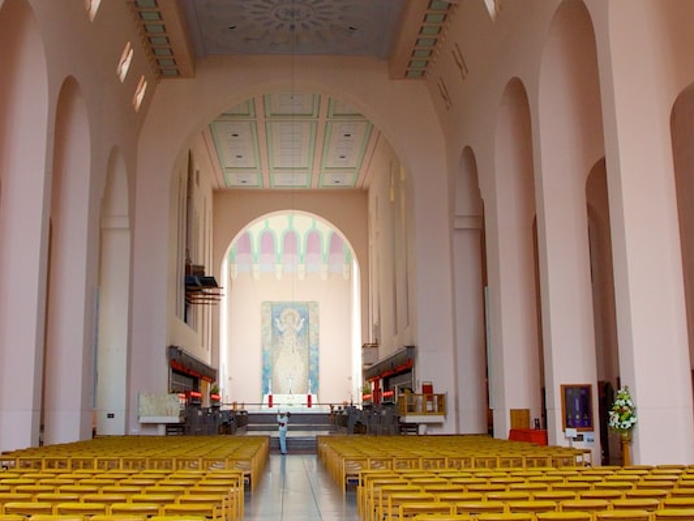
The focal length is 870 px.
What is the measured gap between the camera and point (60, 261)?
52.9 feet

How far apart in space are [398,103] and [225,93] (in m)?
4.60

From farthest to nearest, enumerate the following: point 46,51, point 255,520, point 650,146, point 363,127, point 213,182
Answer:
point 213,182 > point 363,127 > point 46,51 > point 650,146 > point 255,520

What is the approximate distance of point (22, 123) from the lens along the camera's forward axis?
13374 mm

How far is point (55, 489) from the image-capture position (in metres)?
6.27

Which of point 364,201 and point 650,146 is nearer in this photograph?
point 650,146

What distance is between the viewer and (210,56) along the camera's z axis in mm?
22953

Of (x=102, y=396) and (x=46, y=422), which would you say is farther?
(x=102, y=396)

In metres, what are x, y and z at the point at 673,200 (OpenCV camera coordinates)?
(4.15, -0.77, 11.35)

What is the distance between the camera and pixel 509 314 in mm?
16472

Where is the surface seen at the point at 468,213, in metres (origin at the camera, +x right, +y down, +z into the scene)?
(2.96, -1.15, 21.54)

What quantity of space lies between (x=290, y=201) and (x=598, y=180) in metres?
17.8

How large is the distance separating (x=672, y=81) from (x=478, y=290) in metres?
10.3

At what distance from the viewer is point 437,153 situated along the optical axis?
22.9 metres

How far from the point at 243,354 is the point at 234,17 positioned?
25.0 metres

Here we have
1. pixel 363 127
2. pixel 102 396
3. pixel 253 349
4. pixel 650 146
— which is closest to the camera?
pixel 650 146

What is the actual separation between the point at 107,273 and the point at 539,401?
10592mm

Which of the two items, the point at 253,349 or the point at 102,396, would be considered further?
the point at 253,349

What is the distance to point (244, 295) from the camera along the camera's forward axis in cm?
4349

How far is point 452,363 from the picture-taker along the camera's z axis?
22.0 meters

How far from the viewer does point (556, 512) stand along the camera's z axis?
4.95 meters

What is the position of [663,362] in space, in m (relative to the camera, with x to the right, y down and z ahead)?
(3.87, 1.25, 10.94)

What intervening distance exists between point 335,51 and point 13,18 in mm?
10978
